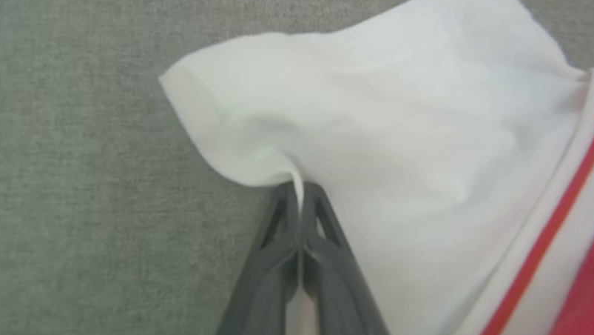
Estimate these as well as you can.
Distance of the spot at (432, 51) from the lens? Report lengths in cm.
12.0
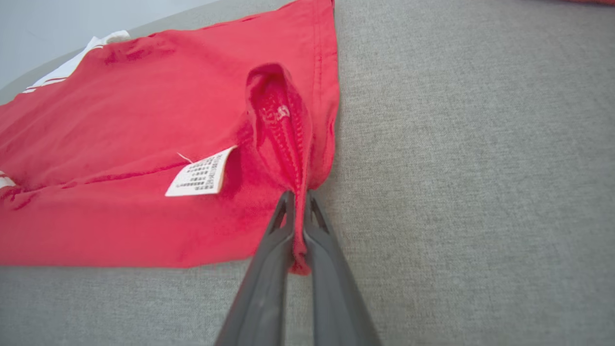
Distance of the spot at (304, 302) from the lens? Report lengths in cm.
11.2
